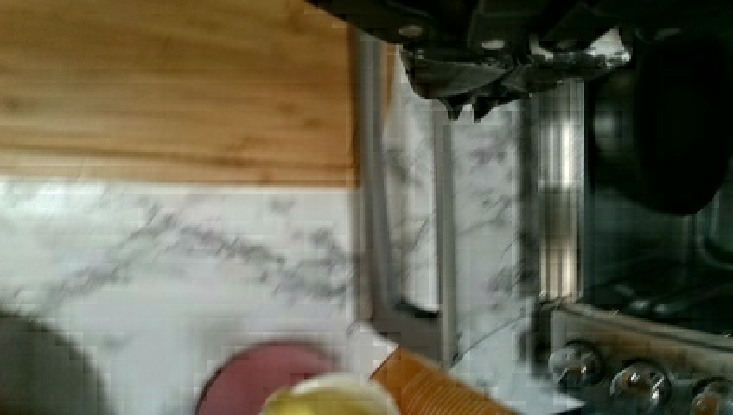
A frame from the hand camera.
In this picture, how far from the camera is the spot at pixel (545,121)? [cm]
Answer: Close to 46.1 cm.
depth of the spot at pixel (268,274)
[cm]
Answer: Looks like 35.6 cm.
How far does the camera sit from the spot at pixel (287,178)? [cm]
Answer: The spot at pixel (287,178) sits about 33.8 cm away.
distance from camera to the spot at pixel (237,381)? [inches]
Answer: I'd estimate 12.8 in.
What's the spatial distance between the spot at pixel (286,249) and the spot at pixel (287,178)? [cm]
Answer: Just about 5.3 cm.
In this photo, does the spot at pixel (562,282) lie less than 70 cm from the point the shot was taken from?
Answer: Yes.
